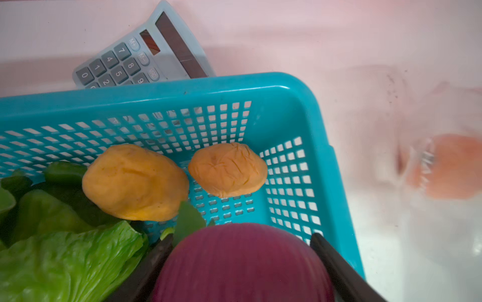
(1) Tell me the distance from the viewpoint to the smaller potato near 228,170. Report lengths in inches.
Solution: approx. 6.4 in
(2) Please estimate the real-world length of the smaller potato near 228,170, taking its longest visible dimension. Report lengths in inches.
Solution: approx. 3.0 in
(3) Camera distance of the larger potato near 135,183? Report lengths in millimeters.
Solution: approx. 142 mm
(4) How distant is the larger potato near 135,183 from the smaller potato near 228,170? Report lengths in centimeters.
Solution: approx. 7.9 cm
